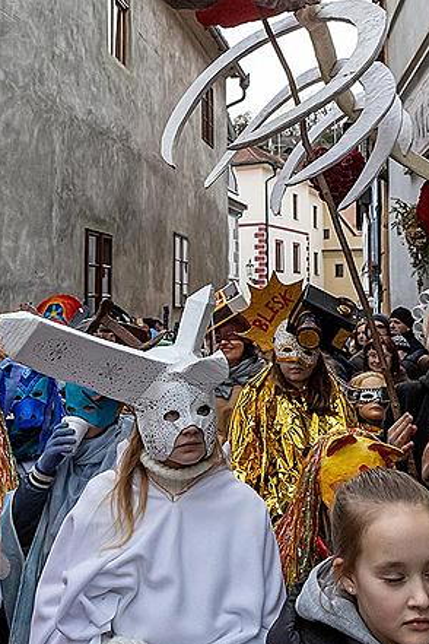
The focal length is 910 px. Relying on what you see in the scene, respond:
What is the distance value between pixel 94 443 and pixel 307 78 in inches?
62.6

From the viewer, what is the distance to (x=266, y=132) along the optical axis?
9.49ft

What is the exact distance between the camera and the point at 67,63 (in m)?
12.2

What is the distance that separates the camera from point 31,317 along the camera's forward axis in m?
2.43

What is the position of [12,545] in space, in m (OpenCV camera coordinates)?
(-0.75, 0.83, 3.40)

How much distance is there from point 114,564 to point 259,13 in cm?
175

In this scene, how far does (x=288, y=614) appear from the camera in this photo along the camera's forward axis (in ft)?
6.73

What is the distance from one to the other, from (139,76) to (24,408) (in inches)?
473

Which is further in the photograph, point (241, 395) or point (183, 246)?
point (183, 246)

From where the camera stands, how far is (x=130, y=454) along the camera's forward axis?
8.99 feet

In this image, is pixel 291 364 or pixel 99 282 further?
pixel 99 282

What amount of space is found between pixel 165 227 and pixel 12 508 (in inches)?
576

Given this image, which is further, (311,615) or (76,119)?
(76,119)

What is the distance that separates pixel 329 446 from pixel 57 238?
9391 millimetres

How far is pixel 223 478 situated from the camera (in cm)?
275

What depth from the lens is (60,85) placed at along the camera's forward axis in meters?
12.0

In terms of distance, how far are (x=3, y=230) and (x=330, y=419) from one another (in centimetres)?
713

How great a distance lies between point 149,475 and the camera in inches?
107

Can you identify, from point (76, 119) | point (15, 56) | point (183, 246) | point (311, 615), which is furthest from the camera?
point (183, 246)

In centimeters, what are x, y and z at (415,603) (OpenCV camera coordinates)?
(41, 58, 189)

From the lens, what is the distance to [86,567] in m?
2.53

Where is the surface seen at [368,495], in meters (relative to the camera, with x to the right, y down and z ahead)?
(0.35, 0.39, 2.08)

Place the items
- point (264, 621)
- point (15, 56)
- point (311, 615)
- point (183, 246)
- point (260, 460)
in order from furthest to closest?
point (183, 246), point (15, 56), point (260, 460), point (264, 621), point (311, 615)
